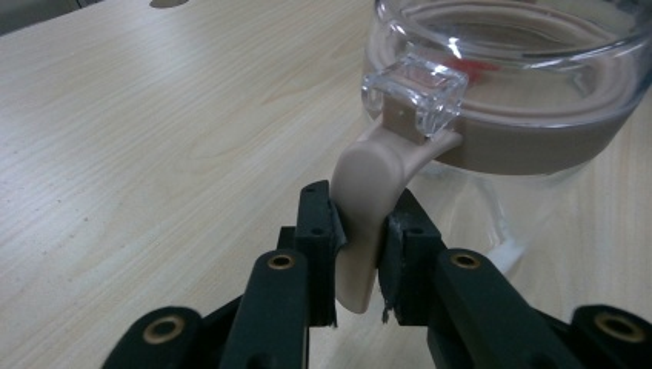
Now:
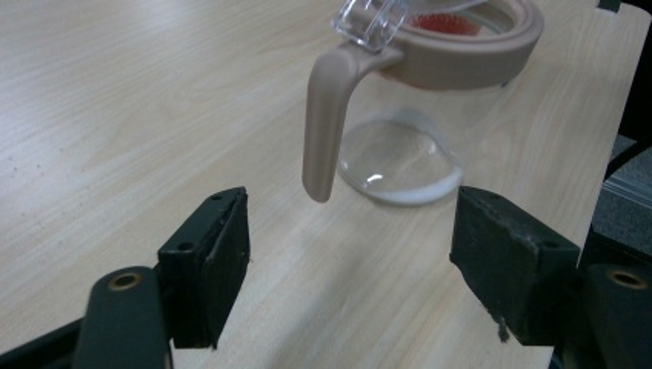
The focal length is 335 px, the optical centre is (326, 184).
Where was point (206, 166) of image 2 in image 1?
[213, 258]
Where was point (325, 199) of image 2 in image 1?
[362, 310]
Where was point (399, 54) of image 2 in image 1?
[455, 138]
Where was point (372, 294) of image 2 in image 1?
out of view
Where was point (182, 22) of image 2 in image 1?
[178, 76]
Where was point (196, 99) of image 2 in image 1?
[196, 169]
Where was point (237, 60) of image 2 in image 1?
[240, 115]
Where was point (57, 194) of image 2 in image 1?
[40, 315]
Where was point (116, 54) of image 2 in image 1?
[108, 123]
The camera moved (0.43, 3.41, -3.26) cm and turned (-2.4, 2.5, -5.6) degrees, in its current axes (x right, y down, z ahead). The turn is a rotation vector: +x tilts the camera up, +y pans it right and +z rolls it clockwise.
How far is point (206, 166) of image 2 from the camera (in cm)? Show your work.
In image 1: (213, 258)
Lens distortion: small
Corrected for the turn = (213, 258) rotated by (2.4, -2.5, 5.6) degrees = (191, 232)
Disparity in y = 232 - 166 = 66 px
Pixels from centre = 232 - 184 = 48 px
Depth = (focal length * move down - pixels from centre * move ahead) / disparity = (335 * 3.41 - 48 * (-3.26)) / 66 = (1142.35 - (-156.48)) / 66 = 1298.83 / 66 = 19.7 cm
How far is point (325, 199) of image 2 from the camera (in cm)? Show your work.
In image 1: (362, 310)
Lens distortion: small
Corrected for the turn = (362, 310) rotated by (2.4, -2.5, 5.6) degrees = (335, 296)
Disparity in y = 296 - 199 = 97 px
Pixels from centre = 296 - 184 = 112 px
Depth = (focal length * move down - pixels from centre * move ahead) / disparity = (335 * 3.41 - 112 * (-3.26)) / 97 = (1142.35 - (-365.12)) / 97 = 1507.47 / 97 = 15.5 cm
